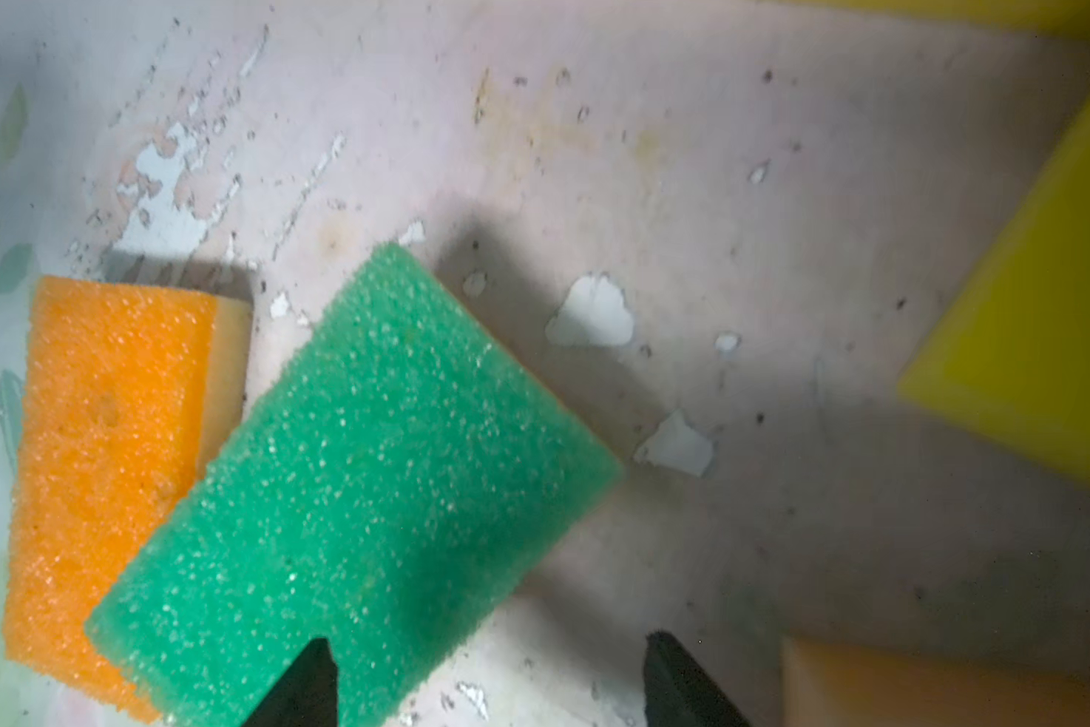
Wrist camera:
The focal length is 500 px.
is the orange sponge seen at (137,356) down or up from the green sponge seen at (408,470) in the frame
Up
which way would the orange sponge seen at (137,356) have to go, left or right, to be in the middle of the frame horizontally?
Right
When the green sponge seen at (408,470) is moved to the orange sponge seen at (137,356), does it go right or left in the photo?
Left
